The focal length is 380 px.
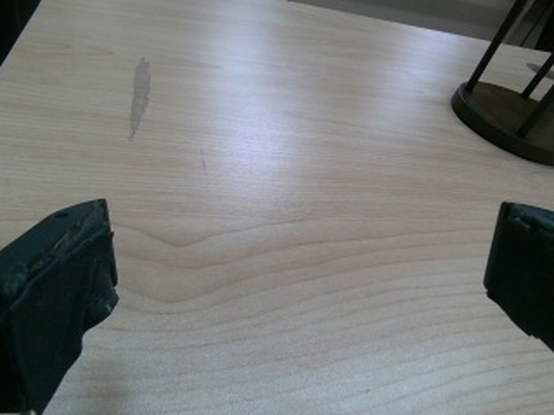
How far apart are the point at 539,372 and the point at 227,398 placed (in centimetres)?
12.1

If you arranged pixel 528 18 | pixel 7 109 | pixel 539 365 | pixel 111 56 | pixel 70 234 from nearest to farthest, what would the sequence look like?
pixel 70 234
pixel 539 365
pixel 7 109
pixel 111 56
pixel 528 18

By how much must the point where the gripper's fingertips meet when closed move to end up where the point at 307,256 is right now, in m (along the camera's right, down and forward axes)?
(0.007, 0.019, 0.046)

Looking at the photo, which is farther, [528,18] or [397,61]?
[528,18]

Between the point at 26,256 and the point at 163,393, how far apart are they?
0.218 ft

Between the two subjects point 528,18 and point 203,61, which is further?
point 528,18

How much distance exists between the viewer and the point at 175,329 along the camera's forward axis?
4.77 inches

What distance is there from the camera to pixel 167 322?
0.401 ft

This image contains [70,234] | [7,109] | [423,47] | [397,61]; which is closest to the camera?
[70,234]

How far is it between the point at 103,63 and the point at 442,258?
22.4cm

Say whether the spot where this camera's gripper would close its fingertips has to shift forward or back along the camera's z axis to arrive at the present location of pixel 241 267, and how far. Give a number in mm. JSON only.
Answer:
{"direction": "forward", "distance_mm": 34}

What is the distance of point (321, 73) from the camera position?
0.301 m

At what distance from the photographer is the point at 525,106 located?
0.327m

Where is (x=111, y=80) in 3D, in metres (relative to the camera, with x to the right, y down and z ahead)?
(-0.098, -0.075, 0.217)

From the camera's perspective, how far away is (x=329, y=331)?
136mm

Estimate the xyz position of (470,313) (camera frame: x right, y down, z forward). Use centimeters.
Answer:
(8.0, 4.4, 15.9)

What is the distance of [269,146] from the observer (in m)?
0.209

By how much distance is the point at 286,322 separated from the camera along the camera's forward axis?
0.134 m

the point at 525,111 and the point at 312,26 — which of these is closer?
the point at 525,111

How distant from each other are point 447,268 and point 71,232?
160 mm

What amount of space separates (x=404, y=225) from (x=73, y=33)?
9.60 inches

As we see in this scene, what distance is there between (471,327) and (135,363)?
12.9cm

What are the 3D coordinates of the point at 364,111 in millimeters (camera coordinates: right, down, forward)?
(62, -69, 271)

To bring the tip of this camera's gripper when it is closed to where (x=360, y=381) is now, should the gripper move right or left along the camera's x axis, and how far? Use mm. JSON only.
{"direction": "right", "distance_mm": 23}

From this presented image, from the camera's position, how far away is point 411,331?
145 millimetres

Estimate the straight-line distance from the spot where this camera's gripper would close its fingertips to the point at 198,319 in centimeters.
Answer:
5.0

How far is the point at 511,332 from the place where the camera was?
6.21 inches
